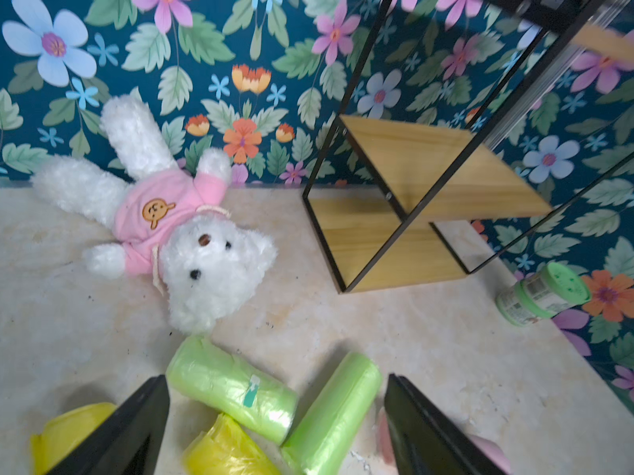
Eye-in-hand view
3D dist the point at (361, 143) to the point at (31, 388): 18.1in.
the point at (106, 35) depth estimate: 12.0in.
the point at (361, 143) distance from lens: 15.2in.
